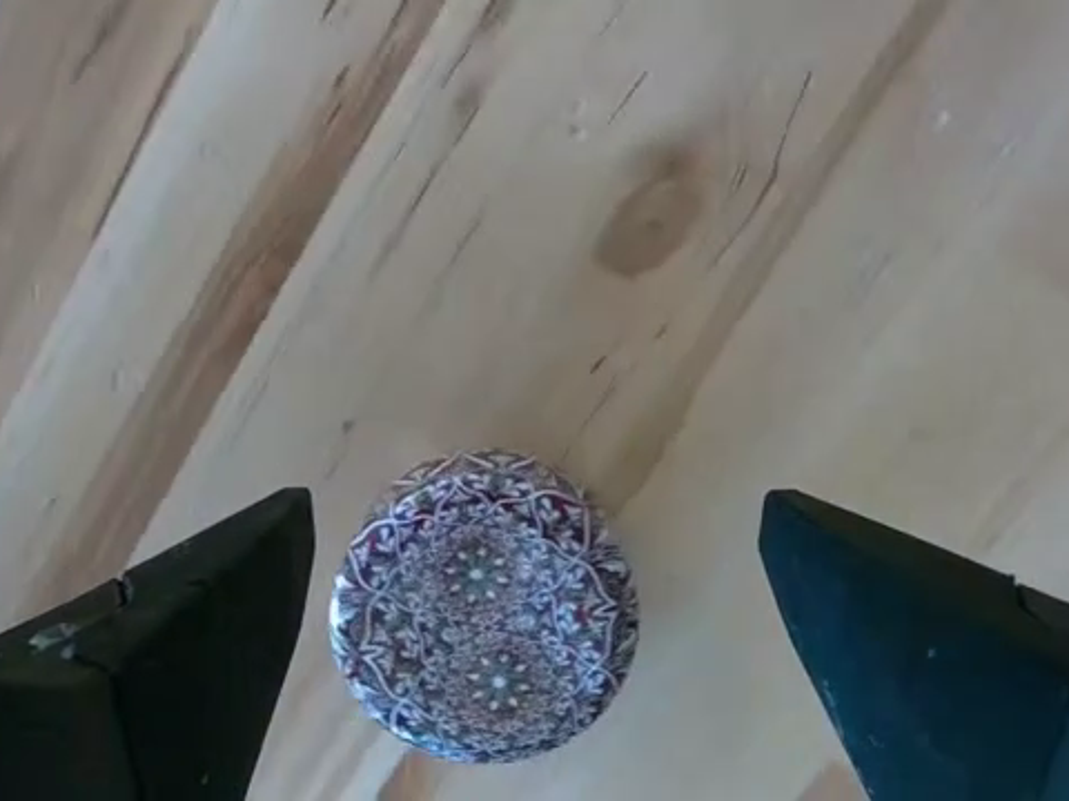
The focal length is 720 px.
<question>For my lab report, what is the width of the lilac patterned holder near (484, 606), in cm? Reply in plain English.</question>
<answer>The true width of the lilac patterned holder near (484, 606) is 6.1 cm.</answer>
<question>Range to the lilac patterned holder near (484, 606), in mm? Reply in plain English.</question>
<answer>In camera coordinates, the lilac patterned holder near (484, 606) has a depth of 142 mm.</answer>
